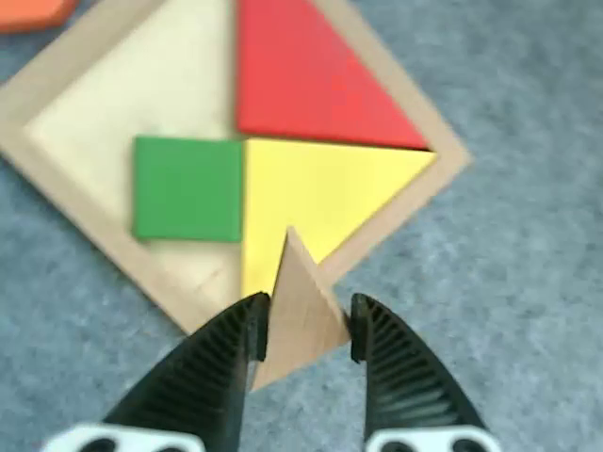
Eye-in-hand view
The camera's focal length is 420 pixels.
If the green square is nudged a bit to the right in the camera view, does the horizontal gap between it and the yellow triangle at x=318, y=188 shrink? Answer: yes
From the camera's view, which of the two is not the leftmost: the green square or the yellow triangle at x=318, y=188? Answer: the yellow triangle
